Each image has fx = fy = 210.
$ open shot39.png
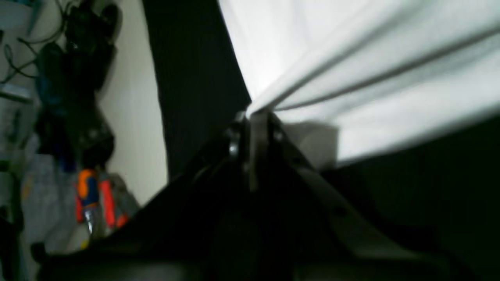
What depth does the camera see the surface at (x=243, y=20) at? 8.4 inches
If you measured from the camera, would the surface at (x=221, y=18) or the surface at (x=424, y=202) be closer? the surface at (x=424, y=202)
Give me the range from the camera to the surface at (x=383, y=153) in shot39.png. 5.5 inches
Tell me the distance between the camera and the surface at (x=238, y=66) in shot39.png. 8.5 inches
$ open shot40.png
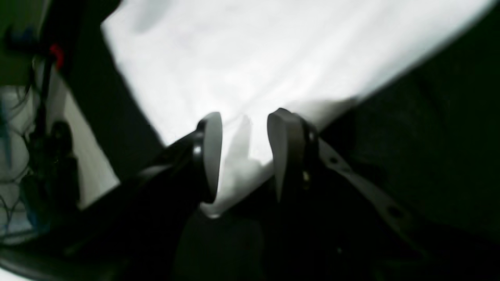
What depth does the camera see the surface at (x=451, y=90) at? 4.2 inches
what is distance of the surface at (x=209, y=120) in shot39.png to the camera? 9.3 inches
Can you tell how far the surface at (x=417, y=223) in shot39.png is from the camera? 5.2 inches
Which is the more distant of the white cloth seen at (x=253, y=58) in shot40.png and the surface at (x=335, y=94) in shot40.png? the white cloth seen at (x=253, y=58) in shot40.png
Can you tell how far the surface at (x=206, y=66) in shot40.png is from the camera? 7.4 inches
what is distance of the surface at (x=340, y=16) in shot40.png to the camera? 5.1 inches
